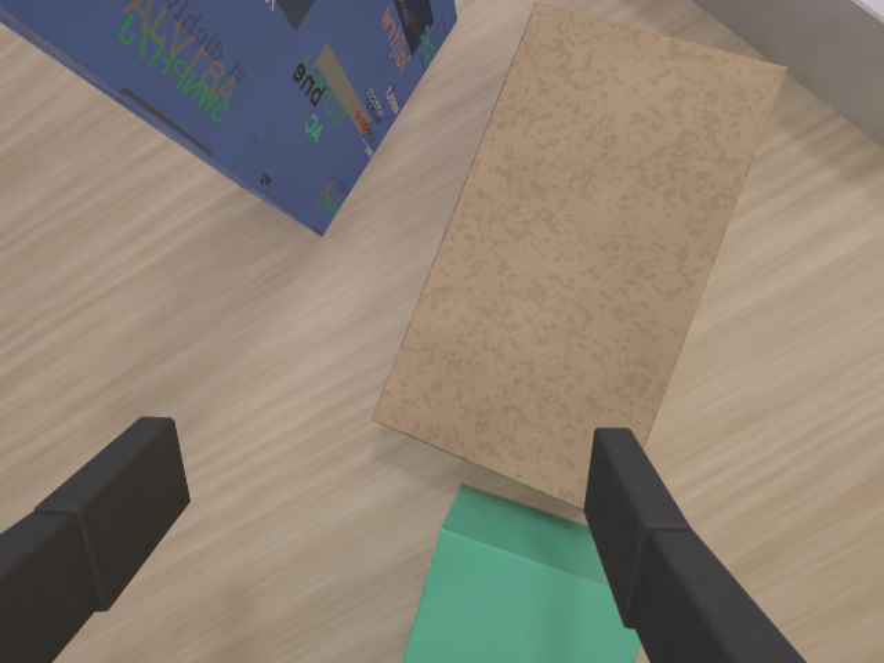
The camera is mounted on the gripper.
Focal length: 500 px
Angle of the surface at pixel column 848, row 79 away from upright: 0 deg
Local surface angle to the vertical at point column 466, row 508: 0 deg
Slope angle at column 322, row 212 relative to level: 90 deg
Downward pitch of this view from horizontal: 81 deg
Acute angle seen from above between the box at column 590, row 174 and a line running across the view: 68 deg
